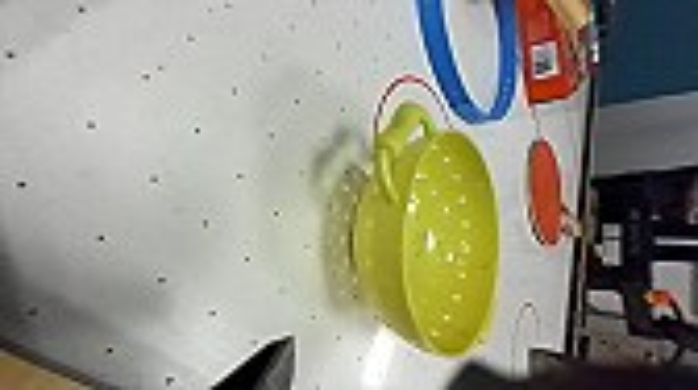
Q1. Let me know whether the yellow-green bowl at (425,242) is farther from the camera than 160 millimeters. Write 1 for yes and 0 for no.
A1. 1

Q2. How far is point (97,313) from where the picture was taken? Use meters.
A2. The camera is separated from point (97,313) by 0.12 meters.

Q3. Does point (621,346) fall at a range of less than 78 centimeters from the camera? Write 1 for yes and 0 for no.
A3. 0

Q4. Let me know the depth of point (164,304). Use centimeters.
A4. The distance from the camera to point (164,304) is 14 centimeters.

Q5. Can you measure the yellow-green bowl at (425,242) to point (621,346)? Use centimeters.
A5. Going straight from the yellow-green bowl at (425,242) to point (621,346) covers 218 centimeters.

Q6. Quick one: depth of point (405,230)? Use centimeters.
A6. Point (405,230) appears at a camera distance of 16 centimeters.

